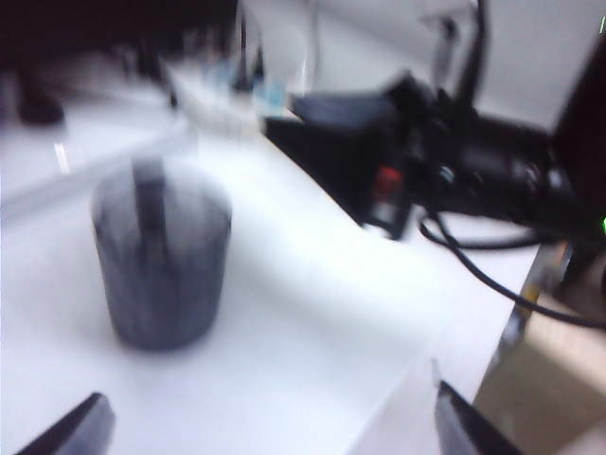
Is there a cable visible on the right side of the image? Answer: Yes, a black one.
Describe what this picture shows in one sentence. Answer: A blurry view of a white tabletop with a dark grey tapered cup on the left, a black robot arm with a cable reaching in from the right, and unclear clutter in the background.
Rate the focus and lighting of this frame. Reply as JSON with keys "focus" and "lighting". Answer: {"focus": "blurry", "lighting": "bright"}
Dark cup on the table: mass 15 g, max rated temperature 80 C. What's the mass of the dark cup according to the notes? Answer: 15 g
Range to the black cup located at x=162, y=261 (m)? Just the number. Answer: 0.235
